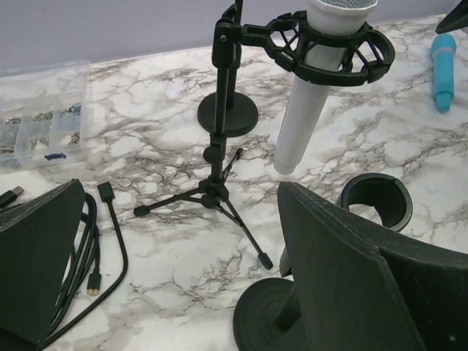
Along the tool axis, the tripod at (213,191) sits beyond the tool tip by 16 centimeters.
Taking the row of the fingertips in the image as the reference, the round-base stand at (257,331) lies below it.
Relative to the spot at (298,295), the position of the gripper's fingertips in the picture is higher.
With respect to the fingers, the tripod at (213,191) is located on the right.
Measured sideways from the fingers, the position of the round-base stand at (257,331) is 7 centimeters to the right.
